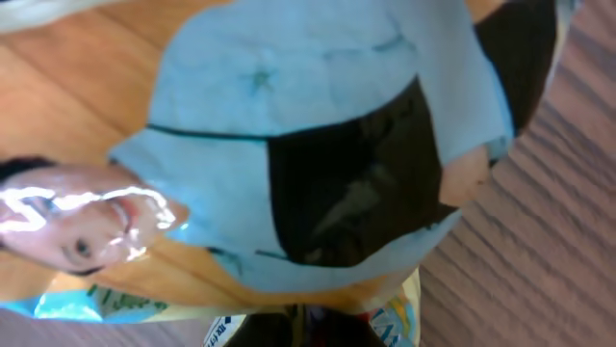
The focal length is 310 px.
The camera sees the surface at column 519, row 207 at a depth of 11.4cm.
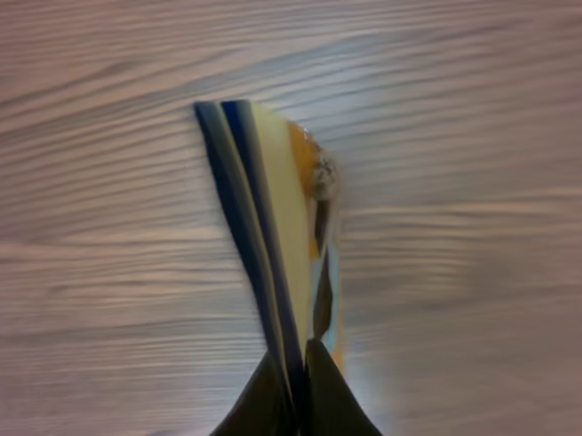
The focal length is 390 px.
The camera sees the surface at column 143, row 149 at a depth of 28.2cm.
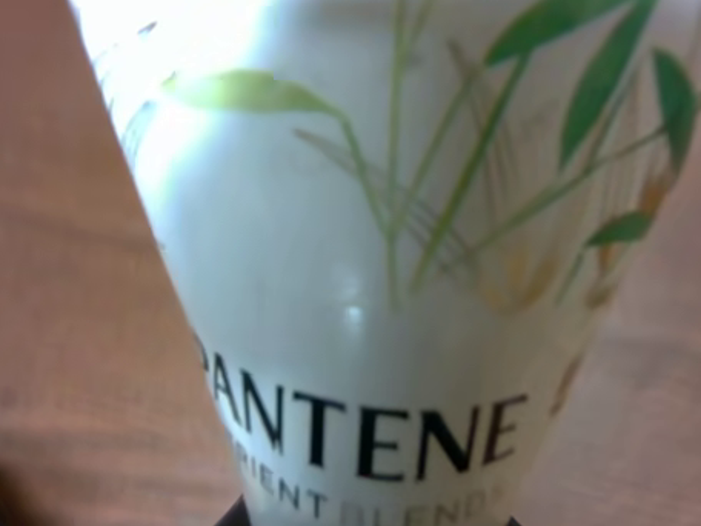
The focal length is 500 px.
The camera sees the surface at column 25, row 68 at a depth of 29.0cm.
